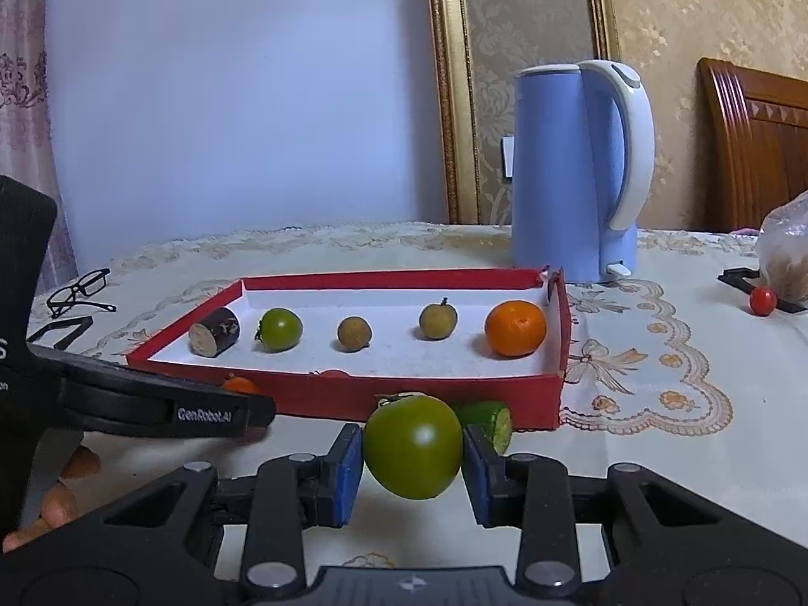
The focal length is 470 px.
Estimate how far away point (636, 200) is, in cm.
40.8
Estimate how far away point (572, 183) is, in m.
0.448
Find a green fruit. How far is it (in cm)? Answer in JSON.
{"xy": [411, 435], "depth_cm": 12.6}
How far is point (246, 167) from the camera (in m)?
1.141
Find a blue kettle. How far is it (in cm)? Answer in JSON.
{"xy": [583, 149], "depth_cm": 43.4}
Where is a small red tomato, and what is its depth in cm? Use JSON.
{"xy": [763, 298], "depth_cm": 35.2}
